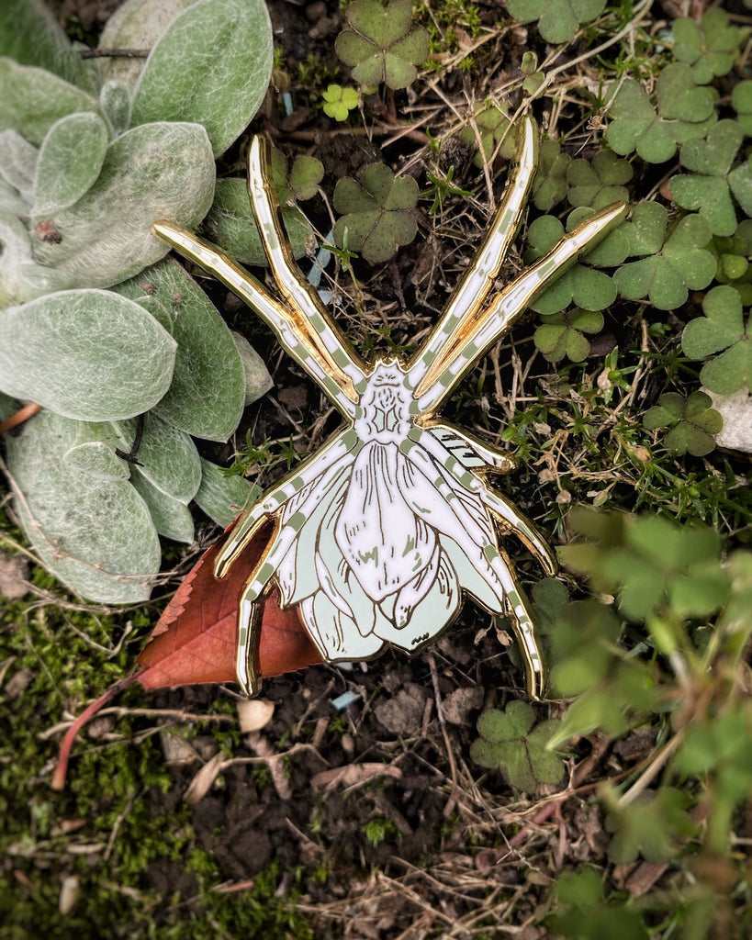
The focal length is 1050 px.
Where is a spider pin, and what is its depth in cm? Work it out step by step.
Pixel: (388, 456)
Opposite edges: (364, 658), (524, 122)
Span in the image = sqrt((524 - 364)^2 + (658 - 122)^2) = 559 px
Physical span ≈ 5.4 cm
Depth = focal length * physical span / span in the image = 1050 * 5.4 / 559 = 10.1 cm
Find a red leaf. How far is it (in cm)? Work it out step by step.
Pixel: (207, 638)
Opposite edges: (50, 785), (276, 591)
Span in the image = sqrt((276 - 50)^2 + (785 - 591)^2) = 298 px
Physical span ≈ 3.2 cm
Depth = focal length * physical span / span in the image = 1050 * 3.2 / 298 = 11.3 cm
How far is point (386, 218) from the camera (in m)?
0.110
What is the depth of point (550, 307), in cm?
10.8
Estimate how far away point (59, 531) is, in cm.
11.2
